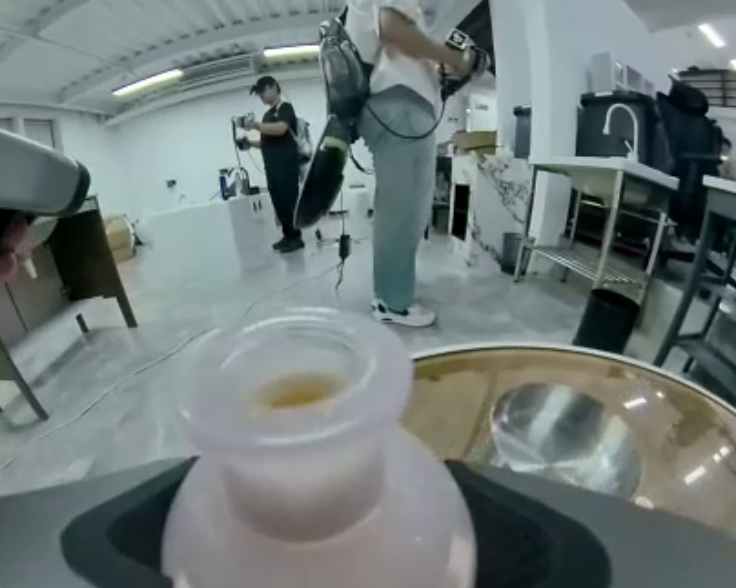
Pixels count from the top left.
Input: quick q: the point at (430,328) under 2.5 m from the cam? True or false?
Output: True
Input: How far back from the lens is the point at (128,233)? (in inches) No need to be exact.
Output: The camera is 121 in from the point at (128,233).
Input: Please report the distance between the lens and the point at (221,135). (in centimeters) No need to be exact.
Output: 422 cm, roughly.
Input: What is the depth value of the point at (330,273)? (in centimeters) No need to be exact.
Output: Close to 188 cm.
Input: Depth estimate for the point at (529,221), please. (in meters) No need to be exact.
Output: 1.60 m, roughly.
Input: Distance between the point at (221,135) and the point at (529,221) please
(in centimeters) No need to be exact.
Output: Roughly 502 cm in a straight line.
